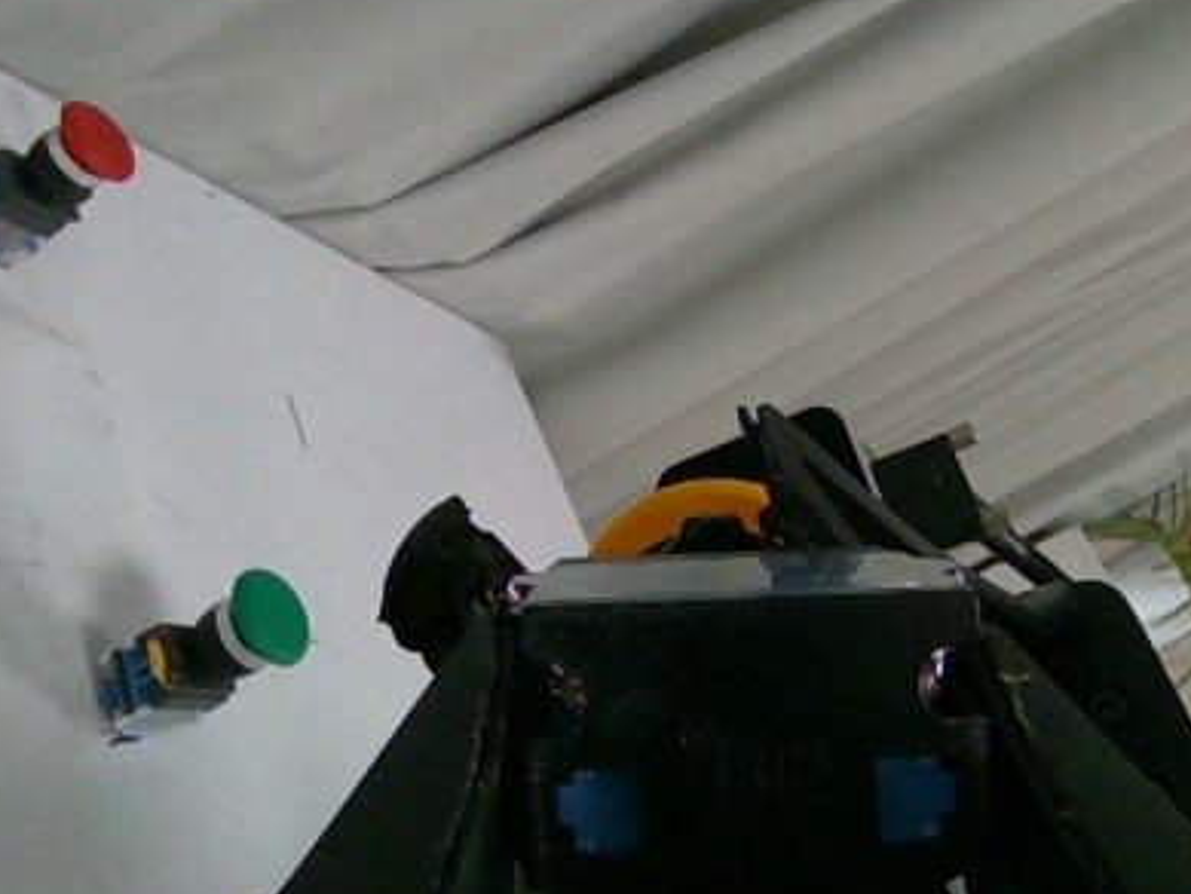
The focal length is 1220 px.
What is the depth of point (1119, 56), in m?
0.946
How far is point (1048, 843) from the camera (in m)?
0.075
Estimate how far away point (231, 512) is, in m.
0.582
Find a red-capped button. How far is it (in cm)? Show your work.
Pixel: (32, 185)
Edge pixels: (11, 150), (64, 229)
Size in the image = √((64 − 11)² + (229 − 150)²) = 95 px
Actual size ≈ 3.8 cm
Depth = focal length × actual size / size in the image = 1220 × 3.8 / 95 = 48.8 cm
